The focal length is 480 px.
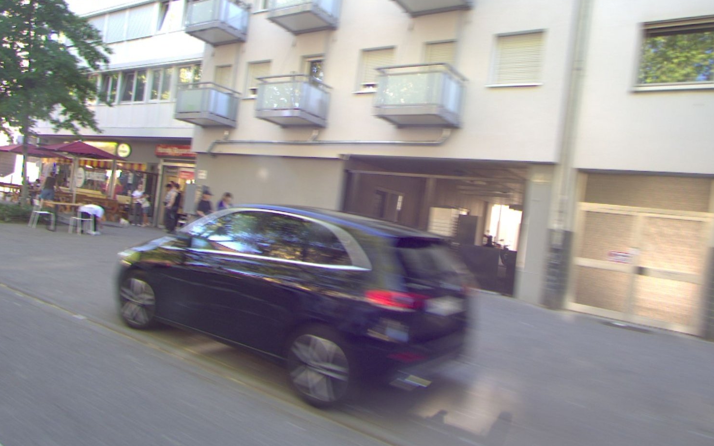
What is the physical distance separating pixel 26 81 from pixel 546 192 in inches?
615

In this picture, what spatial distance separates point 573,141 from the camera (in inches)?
390

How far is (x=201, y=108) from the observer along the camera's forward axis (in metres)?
15.2

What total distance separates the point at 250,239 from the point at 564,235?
7.61 metres

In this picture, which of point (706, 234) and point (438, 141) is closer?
point (706, 234)

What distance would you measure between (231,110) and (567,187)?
423 inches

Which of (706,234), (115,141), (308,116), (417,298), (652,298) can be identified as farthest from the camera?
(115,141)

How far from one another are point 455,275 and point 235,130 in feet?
43.2

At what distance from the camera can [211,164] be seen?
673 inches

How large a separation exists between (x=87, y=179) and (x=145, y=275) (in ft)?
71.6

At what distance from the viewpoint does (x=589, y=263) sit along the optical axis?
9.99 meters

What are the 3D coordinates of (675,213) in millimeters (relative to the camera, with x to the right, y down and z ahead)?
(6260, -190, 9096)

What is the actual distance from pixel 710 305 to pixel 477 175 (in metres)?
6.71

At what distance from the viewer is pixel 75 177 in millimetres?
24821

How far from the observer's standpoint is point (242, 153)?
15782mm

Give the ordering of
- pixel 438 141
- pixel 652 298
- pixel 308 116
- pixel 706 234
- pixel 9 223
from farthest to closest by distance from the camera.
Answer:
pixel 9 223 > pixel 308 116 > pixel 438 141 > pixel 652 298 > pixel 706 234

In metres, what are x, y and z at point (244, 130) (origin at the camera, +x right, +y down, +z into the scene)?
(-3.64, -2.89, 15.81)

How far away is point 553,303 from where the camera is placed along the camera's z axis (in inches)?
389

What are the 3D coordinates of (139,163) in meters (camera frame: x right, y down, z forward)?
(-9.54, -2.52, 21.50)

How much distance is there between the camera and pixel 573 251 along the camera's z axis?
10139mm

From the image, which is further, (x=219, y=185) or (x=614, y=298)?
(x=219, y=185)

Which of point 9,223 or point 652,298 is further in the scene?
point 9,223

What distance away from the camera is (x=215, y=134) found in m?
16.7
